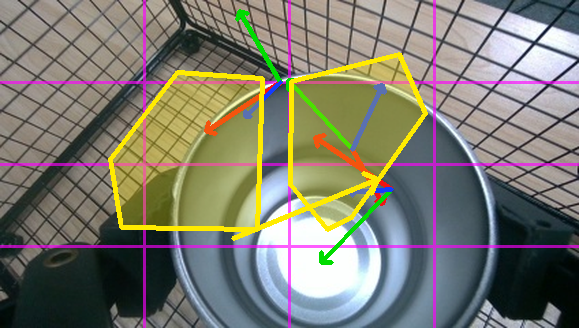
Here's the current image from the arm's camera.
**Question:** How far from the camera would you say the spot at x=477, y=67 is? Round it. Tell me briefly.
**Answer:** I'd say 19 cm.

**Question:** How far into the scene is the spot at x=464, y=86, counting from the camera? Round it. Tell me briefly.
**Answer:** The spot at x=464, y=86 sits about 19 cm away.

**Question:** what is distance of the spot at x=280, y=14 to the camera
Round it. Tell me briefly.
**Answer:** Somewhere near 23 cm.

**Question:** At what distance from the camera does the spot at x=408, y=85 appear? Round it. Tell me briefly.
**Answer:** About 19 cm.

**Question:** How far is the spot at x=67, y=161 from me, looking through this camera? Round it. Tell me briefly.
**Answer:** The spot at x=67, y=161 sits about 20 cm away.

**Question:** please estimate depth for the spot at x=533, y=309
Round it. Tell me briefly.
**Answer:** Roughly 7 cm.

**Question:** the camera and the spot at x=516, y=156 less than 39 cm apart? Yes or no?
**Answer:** yes

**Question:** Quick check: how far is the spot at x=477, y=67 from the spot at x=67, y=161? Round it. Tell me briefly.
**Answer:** 28 cm

